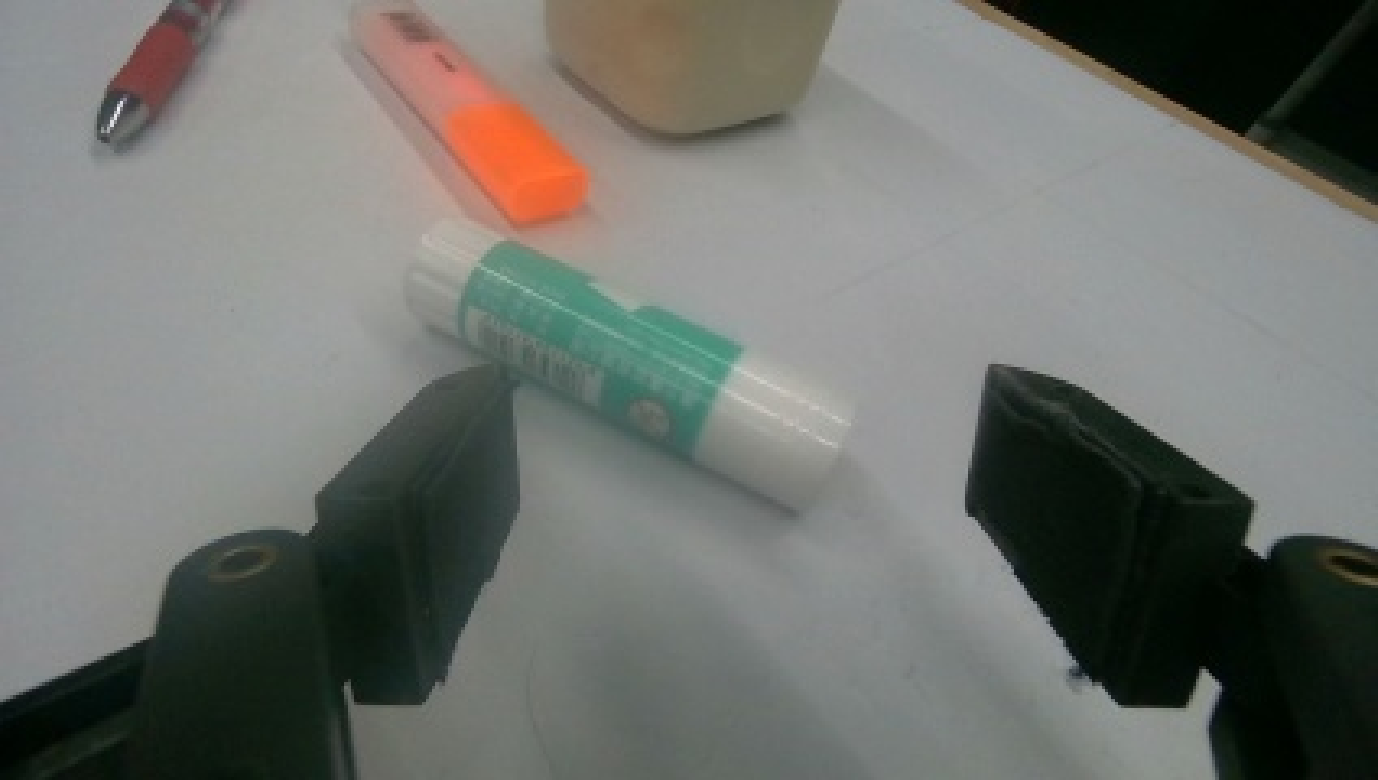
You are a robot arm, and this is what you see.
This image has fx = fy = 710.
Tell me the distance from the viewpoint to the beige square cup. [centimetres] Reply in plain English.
From the lens, the beige square cup is about 21.2 cm away.

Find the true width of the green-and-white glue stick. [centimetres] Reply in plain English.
Side to side, the width of the green-and-white glue stick is about 2.3 cm.

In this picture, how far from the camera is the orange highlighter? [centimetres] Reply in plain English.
The distance between the lens and the orange highlighter is 20.1 cm.

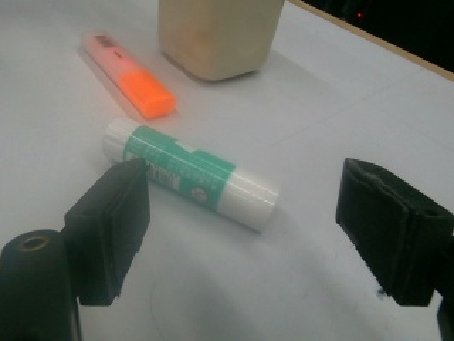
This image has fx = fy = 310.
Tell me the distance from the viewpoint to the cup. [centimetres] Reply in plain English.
From the lens, the cup is about 22.5 cm away.

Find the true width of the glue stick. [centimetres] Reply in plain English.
Side to side, the width of the glue stick is about 2.4 cm.

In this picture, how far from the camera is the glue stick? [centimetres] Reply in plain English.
The distance between the lens and the glue stick is 15.2 cm.

